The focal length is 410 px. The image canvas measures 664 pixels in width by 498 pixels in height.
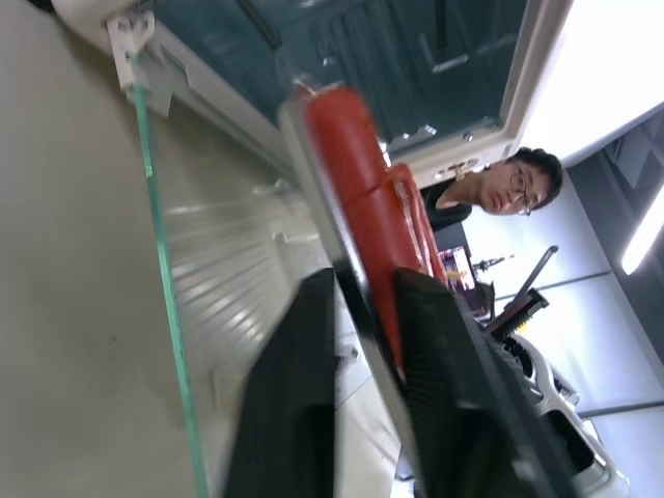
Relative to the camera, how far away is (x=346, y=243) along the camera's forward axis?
9.9 centimetres

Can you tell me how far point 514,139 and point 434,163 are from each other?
0.066 m

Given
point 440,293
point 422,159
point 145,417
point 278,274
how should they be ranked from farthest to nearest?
point 422,159 → point 278,274 → point 145,417 → point 440,293

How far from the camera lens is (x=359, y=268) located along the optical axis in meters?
0.098

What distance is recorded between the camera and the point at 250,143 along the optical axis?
0.814 feet

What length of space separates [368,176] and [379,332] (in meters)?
0.040

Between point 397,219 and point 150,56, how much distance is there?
12.3 cm

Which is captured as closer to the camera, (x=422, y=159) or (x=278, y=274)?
(x=278, y=274)

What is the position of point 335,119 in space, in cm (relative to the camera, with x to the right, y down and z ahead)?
(0.1, -3.4, 10.5)

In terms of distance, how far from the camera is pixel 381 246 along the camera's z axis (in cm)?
10.1

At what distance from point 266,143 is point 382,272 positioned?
19.1cm

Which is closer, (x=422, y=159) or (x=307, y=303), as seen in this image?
(x=307, y=303)

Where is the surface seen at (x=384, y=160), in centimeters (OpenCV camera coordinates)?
(1.5, -2.5, 11.4)

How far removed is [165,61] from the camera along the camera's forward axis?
0.169 metres

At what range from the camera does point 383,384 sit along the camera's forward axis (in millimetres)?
95

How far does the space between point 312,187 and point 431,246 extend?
4.8 centimetres

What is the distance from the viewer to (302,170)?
4.07 inches

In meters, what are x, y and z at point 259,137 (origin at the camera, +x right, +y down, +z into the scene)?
(-0.045, -0.071, 0.258)

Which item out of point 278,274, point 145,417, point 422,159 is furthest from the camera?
point 422,159

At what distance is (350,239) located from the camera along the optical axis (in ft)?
0.329

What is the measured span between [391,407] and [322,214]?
4.8 cm

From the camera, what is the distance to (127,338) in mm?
131

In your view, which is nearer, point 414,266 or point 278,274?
point 414,266
